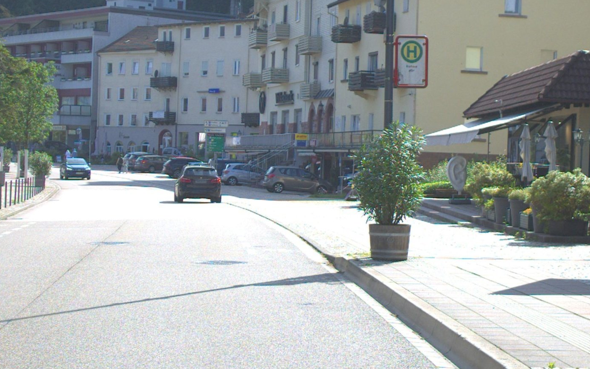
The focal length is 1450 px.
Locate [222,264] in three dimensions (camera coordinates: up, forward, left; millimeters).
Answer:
(-1192, 21803, 1084)

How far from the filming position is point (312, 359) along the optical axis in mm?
11408

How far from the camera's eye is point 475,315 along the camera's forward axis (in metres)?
13.3

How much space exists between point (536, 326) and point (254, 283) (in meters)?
6.61

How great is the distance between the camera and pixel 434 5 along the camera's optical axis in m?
80.1

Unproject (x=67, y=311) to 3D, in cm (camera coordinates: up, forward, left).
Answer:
(-131, 1504, 236)

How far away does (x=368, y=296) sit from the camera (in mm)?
16909

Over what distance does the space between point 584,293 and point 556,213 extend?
1339cm

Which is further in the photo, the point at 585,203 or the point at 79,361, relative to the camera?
the point at 585,203

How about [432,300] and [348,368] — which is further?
[432,300]

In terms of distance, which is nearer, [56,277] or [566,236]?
[56,277]

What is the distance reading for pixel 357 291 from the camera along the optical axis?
1747 cm

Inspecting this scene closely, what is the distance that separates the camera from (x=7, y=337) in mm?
12746

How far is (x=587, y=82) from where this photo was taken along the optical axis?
133 ft

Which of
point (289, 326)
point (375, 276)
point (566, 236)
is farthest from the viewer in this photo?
point (566, 236)

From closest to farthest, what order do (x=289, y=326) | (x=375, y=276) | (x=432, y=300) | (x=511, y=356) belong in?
1. (x=511, y=356)
2. (x=289, y=326)
3. (x=432, y=300)
4. (x=375, y=276)

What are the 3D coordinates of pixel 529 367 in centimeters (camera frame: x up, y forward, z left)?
(-122, 982, -158)

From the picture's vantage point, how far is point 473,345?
11.3 m

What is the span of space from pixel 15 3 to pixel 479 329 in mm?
63859

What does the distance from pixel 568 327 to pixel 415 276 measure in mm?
5489

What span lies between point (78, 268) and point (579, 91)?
2246 cm

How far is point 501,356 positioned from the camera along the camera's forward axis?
1041 centimetres

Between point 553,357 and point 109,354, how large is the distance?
3.58m
